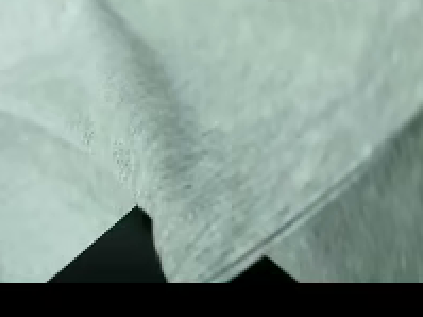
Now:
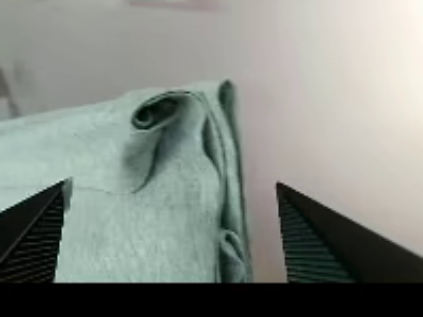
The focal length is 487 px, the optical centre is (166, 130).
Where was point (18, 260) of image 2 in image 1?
on the gripper
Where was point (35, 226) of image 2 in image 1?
on the gripper
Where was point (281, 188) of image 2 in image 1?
on the gripper
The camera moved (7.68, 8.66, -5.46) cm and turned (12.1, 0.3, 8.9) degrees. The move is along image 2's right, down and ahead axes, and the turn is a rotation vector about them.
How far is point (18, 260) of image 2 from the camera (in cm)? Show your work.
In image 1: it moves with the camera, so can't triangulate
Depth by eye ≈ 14.7 cm
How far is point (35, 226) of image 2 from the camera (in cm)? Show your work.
In image 1: it moves with the camera, so can't triangulate
Depth by eye ≈ 15.8 cm
